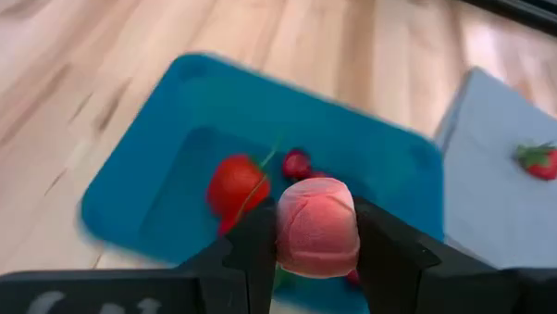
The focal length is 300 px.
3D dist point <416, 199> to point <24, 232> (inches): 10
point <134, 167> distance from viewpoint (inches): 7
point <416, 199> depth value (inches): 8
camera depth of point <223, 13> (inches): 12
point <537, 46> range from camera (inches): 17
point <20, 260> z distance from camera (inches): 7
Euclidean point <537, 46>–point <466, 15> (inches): 5
